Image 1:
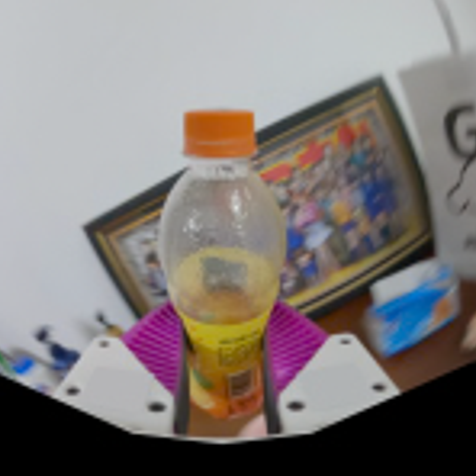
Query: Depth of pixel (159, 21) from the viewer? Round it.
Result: Approximately 16 in.
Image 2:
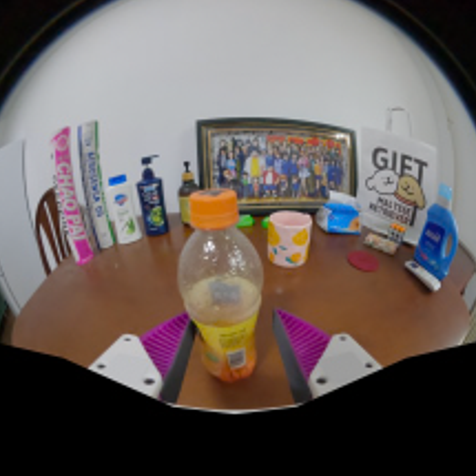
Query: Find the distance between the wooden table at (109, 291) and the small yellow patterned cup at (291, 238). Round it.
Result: Approximately 16 in.
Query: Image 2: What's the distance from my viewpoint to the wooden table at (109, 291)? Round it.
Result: It's about 13 in away.
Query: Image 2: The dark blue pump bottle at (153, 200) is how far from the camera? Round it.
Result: Looks like 20 in.
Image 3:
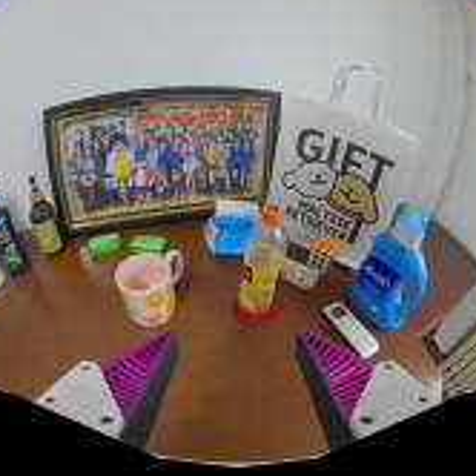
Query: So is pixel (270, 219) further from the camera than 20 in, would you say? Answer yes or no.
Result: No.
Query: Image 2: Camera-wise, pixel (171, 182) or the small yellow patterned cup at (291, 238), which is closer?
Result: That would be the small yellow patterned cup at (291, 238).
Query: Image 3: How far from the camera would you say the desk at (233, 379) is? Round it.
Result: Roughly 14 in from the viewpoint.
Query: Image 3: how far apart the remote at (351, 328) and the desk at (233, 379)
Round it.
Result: Around 9 in.
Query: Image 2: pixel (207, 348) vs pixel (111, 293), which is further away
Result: It would be pixel (111, 293).
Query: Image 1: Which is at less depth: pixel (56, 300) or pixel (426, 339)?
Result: Pixel (426, 339) is closest.
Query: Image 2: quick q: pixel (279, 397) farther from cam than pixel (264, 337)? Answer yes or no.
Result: No.
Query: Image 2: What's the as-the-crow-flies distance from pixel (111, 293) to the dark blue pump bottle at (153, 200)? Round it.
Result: They're about 12 in apart.
